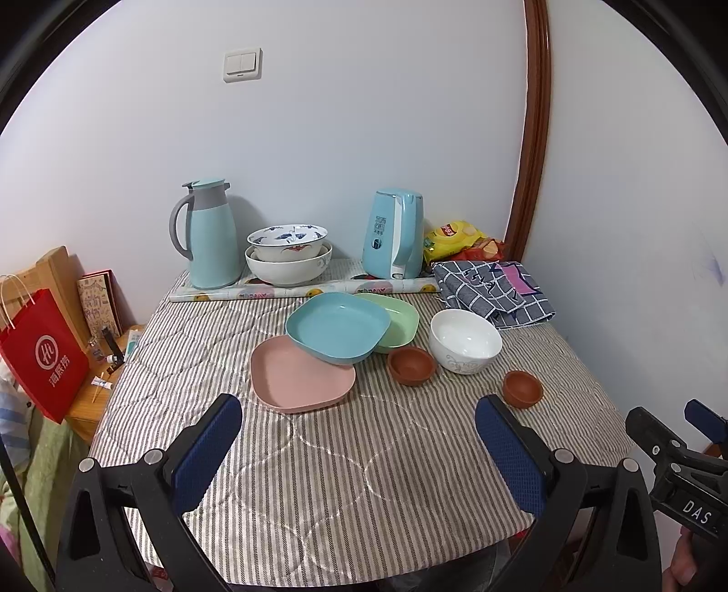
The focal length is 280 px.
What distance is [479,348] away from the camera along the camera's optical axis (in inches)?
17.12

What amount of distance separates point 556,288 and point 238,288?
0.815 metres

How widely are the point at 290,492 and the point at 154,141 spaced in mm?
793

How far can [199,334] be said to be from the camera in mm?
452

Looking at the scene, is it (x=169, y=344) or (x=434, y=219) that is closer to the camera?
(x=169, y=344)

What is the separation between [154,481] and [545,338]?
0.654 metres

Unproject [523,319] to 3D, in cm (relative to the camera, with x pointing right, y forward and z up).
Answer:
(36.5, 54.6, -0.6)

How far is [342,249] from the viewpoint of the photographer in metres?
0.736

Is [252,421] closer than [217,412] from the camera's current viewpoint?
No

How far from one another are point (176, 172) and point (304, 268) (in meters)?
0.438

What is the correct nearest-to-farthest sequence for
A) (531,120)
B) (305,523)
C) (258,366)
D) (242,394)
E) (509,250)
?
(305,523) → (242,394) → (258,366) → (531,120) → (509,250)

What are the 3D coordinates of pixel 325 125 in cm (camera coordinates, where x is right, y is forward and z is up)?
(-8.0, 54.4, 45.1)

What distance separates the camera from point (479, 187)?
695 mm

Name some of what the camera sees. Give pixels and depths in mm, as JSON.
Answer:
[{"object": "white bowl", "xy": [465, 340], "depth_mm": 455}, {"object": "thermos jug", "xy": [212, 235], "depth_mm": 513}, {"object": "table", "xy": [319, 501], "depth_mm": 251}, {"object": "kettle", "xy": [397, 235], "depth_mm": 568}, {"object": "pink plate", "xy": [301, 379], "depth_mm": 389}, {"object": "blue plate", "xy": [338, 334], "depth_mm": 431}]

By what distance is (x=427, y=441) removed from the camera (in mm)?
321

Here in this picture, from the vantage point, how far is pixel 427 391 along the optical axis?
0.388 meters

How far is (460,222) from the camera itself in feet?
2.260

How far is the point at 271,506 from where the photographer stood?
239 mm
